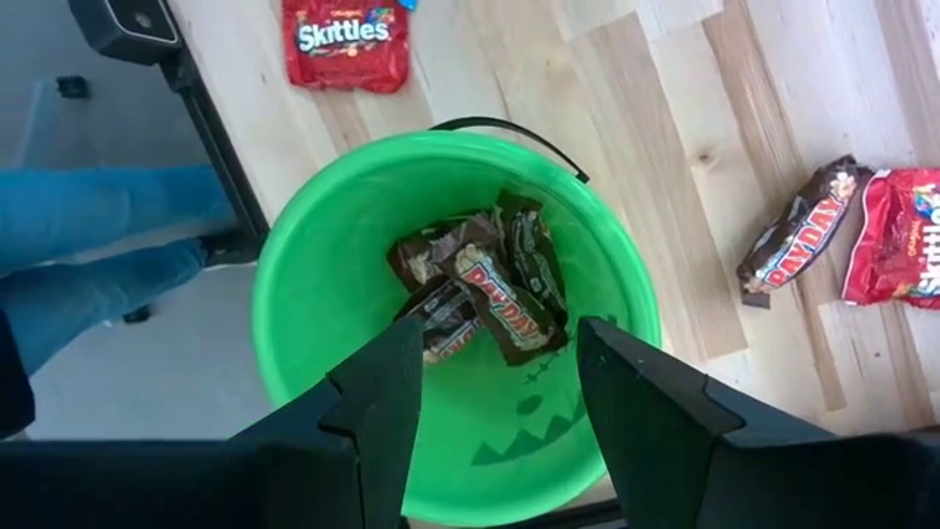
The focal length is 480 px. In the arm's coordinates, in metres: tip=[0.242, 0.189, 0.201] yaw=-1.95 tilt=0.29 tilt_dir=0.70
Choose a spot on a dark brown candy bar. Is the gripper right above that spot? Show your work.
Dark brown candy bar: at (795, 240)
Spot straight below the gripper: (563, 227)
Error right in the image ≈ 0.124 m
Error up in the image ≈ -0.004 m
Image right, in the arm's axes = (cos(yaw), sin(yaw)) = (cos(-1.95), sin(-1.95)) = (-0.370, -0.929)
Image up, in the arm's axes = (-sin(yaw), cos(yaw)) = (0.929, -0.370)
Move = error right × image right + error up × image up = 0.124 × (-0.370, -0.929) + (-0.004) × (0.929, -0.370) = (-0.050, -0.114) m
New position = tip + move = (0.242, 0.189) + (-0.050, -0.114) = (0.192, 0.075) m
Length of the move = √((-0.050)² + (-0.114)²) = 0.124 m
Lined up (within 0.02 m)? 0.124 ≥ 0.02, so no
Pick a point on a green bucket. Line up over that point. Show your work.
Green bucket: at (507, 462)
Spot straight below the gripper: (563, 227)
Error right in the image ≈ -0.016 m
Error up in the image ≈ -0.102 m
Image right, in the arm's axes = (cos(yaw), sin(yaw)) = (cos(-1.95), sin(-1.95)) = (-0.370, -0.929)
Image up, in the arm's axes = (-sin(yaw), cos(yaw)) = (0.929, -0.370)
Move = error right × image right + error up × image up = -0.016 × (-0.370, -0.929) + (-0.102) × (0.929, -0.370) = (-0.089, 0.053) m
New position = tip + move = (0.242, 0.189) + (-0.089, 0.053) = (0.153, 0.242) m
Length of the move = √((-0.089)² + 0.053²) = 0.104 m
Lined up before moving (within 0.02 m)? 0.104 ≥ 0.02, so no
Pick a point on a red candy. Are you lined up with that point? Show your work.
Red candy: at (344, 34)
Spot straight below the gripper: (563, 227)
Error right in the image ≈ -0.140 m
Error up in the image ≈ 0.114 m
Image right, in the arm's axes = (cos(yaw), sin(yaw)) = (cos(-1.95), sin(-1.95)) = (-0.370, -0.929)
Image up, in the arm's axes = (-sin(yaw), cos(yaw)) = (0.929, -0.370)
Move = error right × image right + error up × image up = -0.140 × (-0.370, -0.929) + 0.114 × (0.929, -0.370) = (0.158, 0.088) m
New position = tip + move = (0.242, 0.189) + (0.158, 0.088) = (0.400, 0.277) m
Length of the move = √(0.158² + 0.088²) = 0.181 m
Lined up (within 0.02 m)? 0.181 ≥ 0.02, so no
